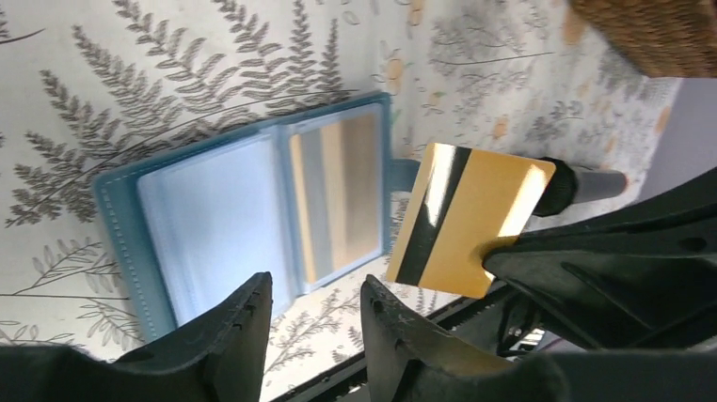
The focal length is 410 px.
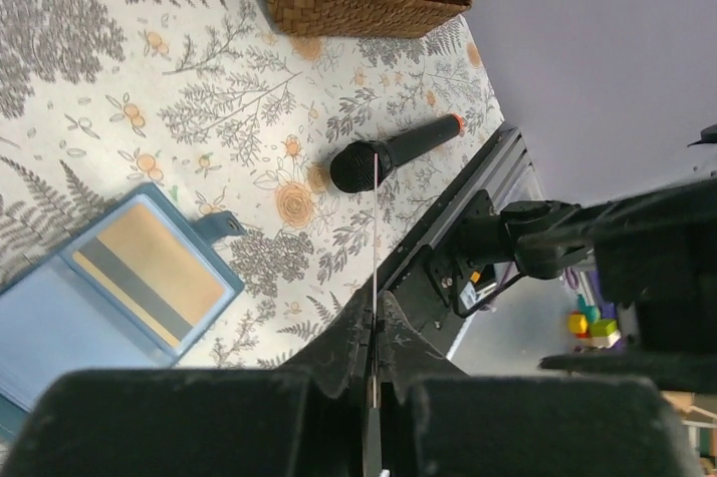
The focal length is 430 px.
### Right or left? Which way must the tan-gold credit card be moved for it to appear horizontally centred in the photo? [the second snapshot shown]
right

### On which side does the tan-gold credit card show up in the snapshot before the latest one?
right

